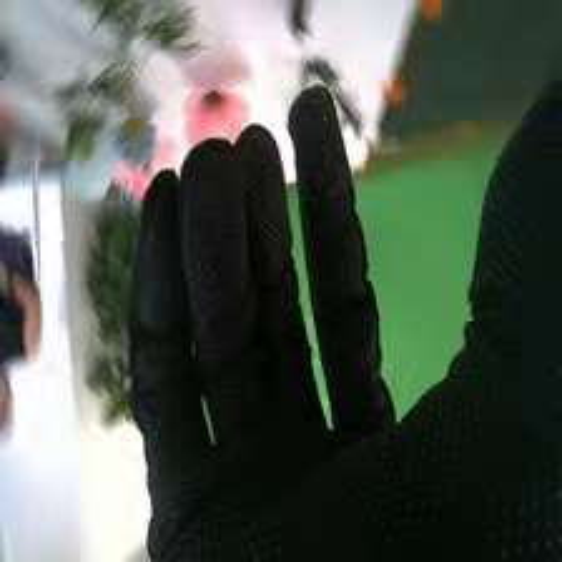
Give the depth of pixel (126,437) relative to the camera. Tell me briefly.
Pixel (126,437) appears at a camera distance of 2.93 meters.
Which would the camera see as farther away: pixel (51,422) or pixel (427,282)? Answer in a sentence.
In terms of distance to the camera, between pixel (51,422) and pixel (427,282) the larger belongs to pixel (51,422).
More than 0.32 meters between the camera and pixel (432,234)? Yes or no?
yes
